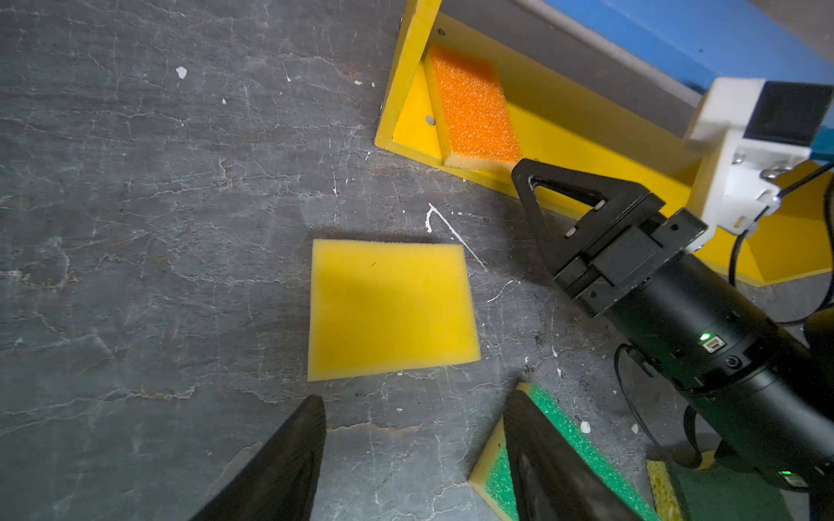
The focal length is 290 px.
Q: If a sonar at the camera pinged, whose echo would come back last, the yellow sponge at pixel <392, 315> or the orange sponge at pixel <476, 133>?
A: the orange sponge
Q: If y increases upward from the bottom of the image, is the y of the yellow sponge at pixel <392, 315> minus the y of the orange sponge at pixel <476, 133> negative or positive?
A: negative
